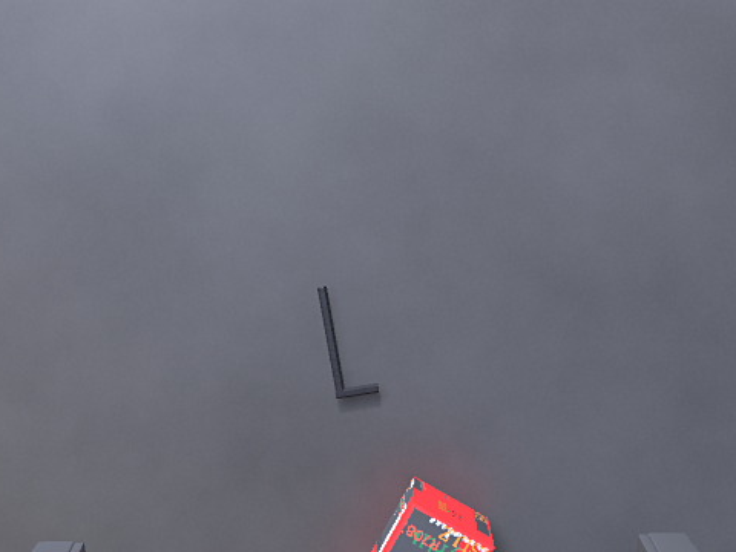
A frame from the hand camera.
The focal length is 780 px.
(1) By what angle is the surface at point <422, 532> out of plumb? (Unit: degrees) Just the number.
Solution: 90
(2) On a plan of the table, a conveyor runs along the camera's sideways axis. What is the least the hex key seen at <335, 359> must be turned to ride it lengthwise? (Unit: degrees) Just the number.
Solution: 80
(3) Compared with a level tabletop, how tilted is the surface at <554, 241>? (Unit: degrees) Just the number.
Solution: 0
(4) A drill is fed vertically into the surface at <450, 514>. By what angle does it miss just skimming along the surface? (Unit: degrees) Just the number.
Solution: 1
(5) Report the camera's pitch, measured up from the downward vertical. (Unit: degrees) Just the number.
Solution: 5
